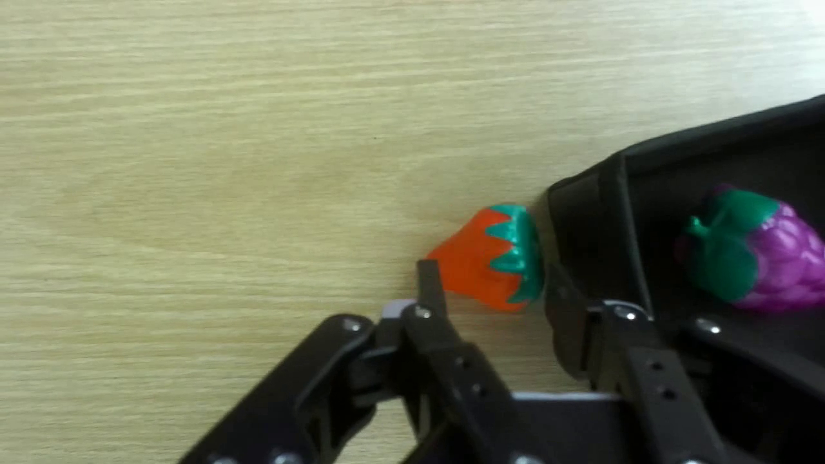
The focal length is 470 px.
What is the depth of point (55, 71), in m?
0.216
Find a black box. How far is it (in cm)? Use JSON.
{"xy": [583, 212], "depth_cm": 18.1}
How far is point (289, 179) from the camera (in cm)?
22.0
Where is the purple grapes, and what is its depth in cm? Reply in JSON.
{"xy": [789, 254], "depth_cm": 17.3}
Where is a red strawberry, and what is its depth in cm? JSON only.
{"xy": [474, 261], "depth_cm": 18.6}
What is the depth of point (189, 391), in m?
0.212
